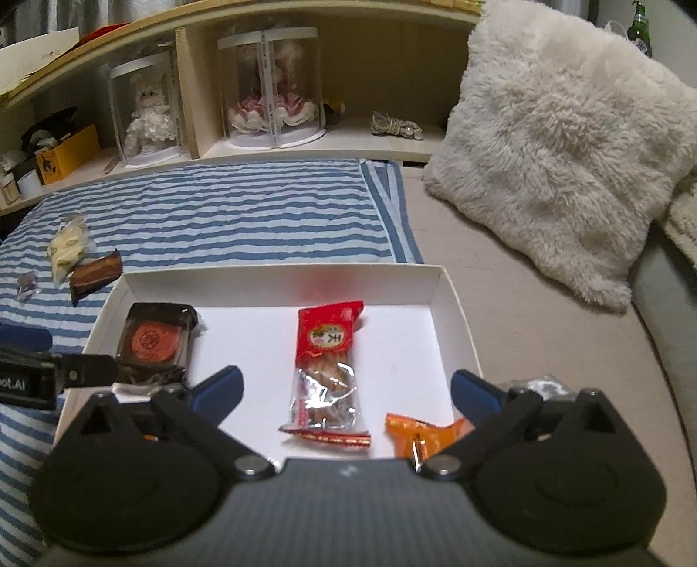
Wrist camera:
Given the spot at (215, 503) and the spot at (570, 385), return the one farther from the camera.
spot at (570, 385)
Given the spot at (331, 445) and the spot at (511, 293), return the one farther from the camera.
spot at (511, 293)
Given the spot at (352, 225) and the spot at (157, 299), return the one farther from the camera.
spot at (352, 225)
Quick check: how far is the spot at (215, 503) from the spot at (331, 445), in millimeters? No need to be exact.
194
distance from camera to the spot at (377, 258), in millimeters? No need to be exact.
347
